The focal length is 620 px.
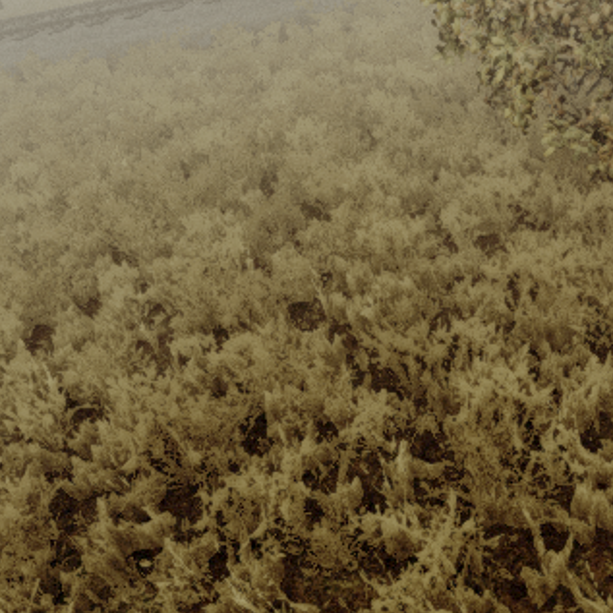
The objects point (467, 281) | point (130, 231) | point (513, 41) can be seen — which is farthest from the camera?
point (130, 231)

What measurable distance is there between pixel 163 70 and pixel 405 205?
298 inches

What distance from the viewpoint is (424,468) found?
161 inches

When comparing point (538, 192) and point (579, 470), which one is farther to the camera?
point (538, 192)

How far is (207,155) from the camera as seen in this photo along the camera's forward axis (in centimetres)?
882

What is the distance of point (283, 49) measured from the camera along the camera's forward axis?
1031cm

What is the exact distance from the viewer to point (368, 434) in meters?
4.25

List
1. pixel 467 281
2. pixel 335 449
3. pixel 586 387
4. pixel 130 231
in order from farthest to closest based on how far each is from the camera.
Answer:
pixel 130 231 > pixel 467 281 > pixel 335 449 > pixel 586 387

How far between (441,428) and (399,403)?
1.19 feet

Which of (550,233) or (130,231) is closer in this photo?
(550,233)

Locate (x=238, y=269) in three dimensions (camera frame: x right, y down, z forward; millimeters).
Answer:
(-616, -385, 5935)

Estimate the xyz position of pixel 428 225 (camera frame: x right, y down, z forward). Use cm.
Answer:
(125, -84, 612)

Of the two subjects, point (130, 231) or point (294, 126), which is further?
point (294, 126)

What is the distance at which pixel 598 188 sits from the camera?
18.1ft

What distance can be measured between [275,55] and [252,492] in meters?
8.54

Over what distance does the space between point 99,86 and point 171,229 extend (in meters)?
5.74

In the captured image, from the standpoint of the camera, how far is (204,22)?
1320cm

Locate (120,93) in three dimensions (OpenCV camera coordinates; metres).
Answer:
(-3.22, -3.77, 10.71)

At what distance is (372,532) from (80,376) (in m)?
2.87

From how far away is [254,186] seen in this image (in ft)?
25.2

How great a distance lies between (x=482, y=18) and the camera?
16.3ft

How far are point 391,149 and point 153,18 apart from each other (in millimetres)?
9601

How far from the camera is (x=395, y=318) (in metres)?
4.81
